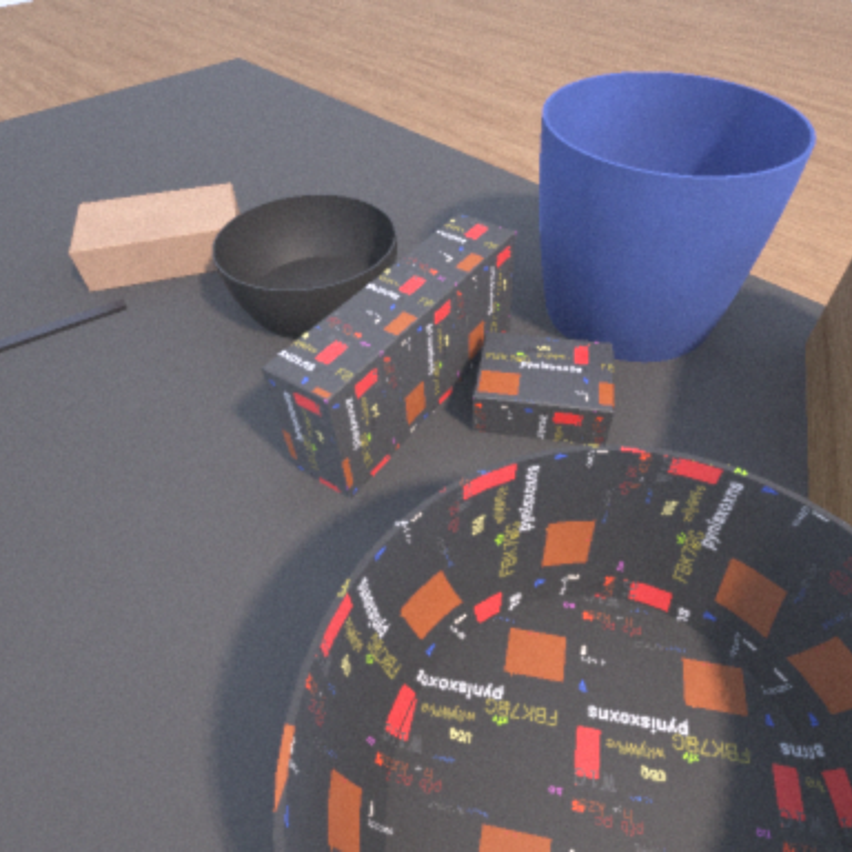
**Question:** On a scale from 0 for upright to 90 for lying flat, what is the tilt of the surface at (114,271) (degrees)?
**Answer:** 0°

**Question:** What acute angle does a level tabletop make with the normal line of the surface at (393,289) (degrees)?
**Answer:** 90°

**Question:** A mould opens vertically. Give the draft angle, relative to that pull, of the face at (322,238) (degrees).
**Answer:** 20°

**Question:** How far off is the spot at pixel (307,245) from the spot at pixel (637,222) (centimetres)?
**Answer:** 24 cm

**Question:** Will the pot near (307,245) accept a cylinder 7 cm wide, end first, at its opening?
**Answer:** Yes

